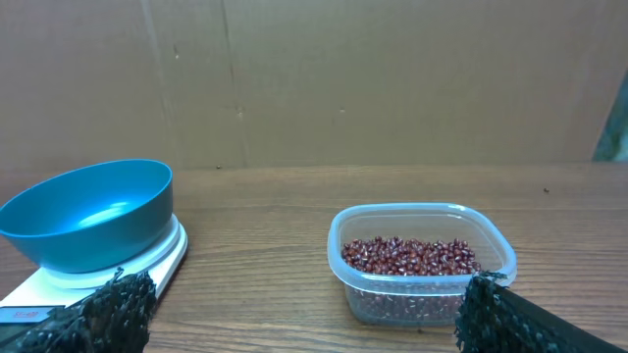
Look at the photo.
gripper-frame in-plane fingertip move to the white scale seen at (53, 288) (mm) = 270 left / 174 down
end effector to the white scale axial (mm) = 176
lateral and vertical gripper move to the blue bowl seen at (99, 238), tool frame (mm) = 202 left / 108 down
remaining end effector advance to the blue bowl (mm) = 174
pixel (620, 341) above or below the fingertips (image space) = below
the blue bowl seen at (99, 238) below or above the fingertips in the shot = above
